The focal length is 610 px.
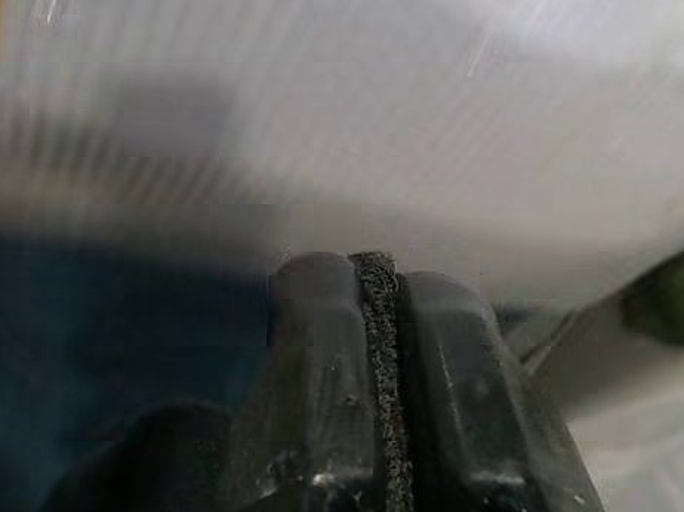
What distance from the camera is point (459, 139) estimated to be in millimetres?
258

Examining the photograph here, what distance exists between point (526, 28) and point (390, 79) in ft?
0.17

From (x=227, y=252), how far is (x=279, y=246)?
2.5 cm

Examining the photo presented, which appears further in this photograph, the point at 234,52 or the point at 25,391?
the point at 25,391

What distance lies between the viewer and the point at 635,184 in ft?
1.08

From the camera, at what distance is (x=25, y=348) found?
32.5 cm

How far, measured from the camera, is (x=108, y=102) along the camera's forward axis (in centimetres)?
20.5

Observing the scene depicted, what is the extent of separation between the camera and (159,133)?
220 mm

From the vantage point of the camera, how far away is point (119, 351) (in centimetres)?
34.4

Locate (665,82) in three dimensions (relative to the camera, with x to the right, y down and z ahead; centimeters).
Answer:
(14.1, -7.6, 26.4)

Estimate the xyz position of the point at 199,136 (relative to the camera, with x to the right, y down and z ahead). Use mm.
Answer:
(-54, -45, 224)

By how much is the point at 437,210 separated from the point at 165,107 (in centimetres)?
14.2

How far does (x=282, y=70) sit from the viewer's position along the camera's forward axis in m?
0.21

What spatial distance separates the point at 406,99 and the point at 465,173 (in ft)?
0.20

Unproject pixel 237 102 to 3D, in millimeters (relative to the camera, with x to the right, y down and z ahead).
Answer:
(-38, -56, 215)

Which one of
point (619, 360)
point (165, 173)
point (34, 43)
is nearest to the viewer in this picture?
point (34, 43)

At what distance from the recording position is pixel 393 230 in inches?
11.87

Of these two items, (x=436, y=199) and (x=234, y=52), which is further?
(x=436, y=199)

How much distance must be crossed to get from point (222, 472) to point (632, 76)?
255 mm

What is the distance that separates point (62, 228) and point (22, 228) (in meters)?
0.02

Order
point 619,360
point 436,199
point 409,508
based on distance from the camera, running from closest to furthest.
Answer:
point 409,508, point 436,199, point 619,360

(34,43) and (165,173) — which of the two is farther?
(165,173)

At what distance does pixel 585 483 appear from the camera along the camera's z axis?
63 mm
